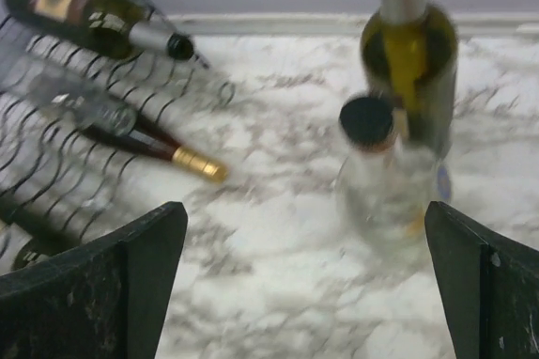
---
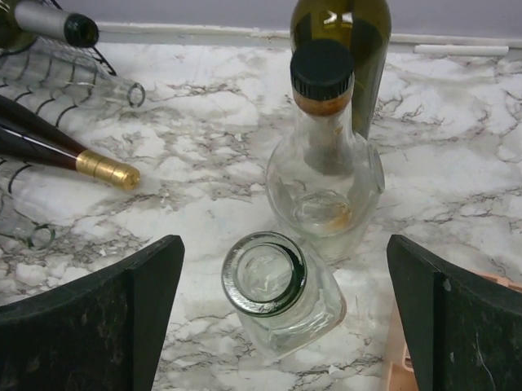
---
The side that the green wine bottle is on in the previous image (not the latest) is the left.
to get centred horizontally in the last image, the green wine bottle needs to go left.
